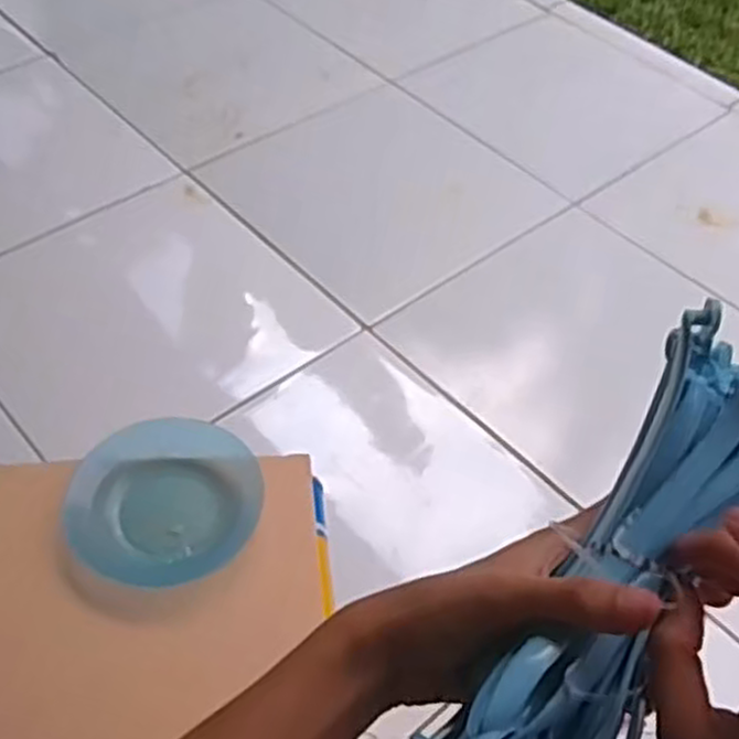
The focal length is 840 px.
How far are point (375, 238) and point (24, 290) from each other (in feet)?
1.605

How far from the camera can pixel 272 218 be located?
121.3 centimetres

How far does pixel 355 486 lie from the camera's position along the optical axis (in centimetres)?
89.6

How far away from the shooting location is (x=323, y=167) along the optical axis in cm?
122.2

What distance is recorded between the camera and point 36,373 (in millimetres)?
1073

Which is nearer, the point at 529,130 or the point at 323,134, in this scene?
the point at 323,134

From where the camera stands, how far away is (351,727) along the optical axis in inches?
12.08

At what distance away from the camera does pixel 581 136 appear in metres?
1.393

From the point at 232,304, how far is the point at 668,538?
0.967 meters

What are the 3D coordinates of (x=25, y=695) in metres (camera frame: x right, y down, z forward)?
(-0.205, 0.194, 0.489)

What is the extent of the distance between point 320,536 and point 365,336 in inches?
17.93

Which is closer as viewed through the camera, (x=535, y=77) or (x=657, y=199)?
(x=657, y=199)

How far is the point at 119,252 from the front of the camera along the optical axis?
3.703 feet

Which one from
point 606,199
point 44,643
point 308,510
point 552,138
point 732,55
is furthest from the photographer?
point 732,55

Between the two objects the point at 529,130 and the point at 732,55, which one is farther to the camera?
the point at 732,55

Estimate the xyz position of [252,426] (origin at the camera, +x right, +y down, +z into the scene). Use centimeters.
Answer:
(-13.0, 6.3, 92.5)

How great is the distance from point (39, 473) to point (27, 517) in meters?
0.032

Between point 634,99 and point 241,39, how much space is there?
2.157ft

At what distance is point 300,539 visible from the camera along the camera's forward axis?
1.864ft

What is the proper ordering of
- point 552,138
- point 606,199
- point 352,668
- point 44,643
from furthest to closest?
point 552,138
point 606,199
point 44,643
point 352,668

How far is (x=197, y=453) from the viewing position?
0.591 m

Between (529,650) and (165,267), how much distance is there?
97.8 centimetres

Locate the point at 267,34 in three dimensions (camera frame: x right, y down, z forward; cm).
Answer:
(-17.0, -55.5, 143.5)
